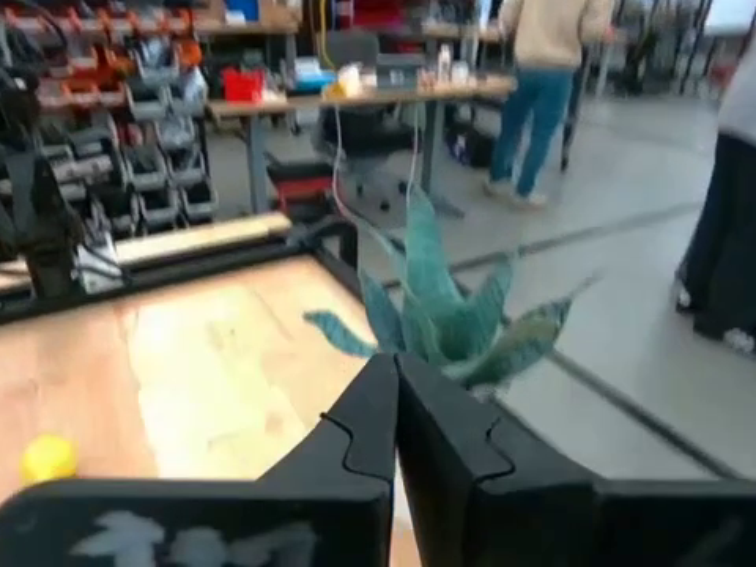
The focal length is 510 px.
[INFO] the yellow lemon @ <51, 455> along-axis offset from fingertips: 9.6 in
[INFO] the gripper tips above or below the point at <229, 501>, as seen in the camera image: above
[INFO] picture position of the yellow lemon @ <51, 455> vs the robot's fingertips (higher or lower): lower
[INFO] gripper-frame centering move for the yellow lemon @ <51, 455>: left 9.9 in, then down 8.8 in
